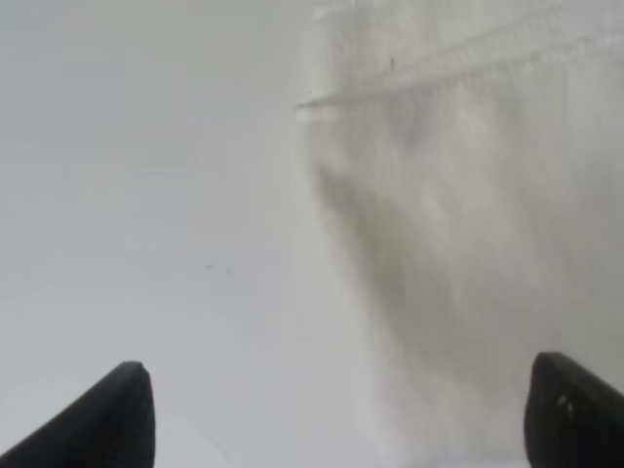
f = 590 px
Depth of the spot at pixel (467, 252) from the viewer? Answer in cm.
Around 24.1 cm.

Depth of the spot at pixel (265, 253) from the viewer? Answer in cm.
Around 26.0 cm.

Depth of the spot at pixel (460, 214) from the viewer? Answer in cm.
Around 24.2 cm.

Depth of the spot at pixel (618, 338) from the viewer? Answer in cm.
Around 22.3 cm.

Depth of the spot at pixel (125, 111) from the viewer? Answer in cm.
Around 29.6 cm.

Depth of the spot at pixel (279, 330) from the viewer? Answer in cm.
Around 25.4 cm.

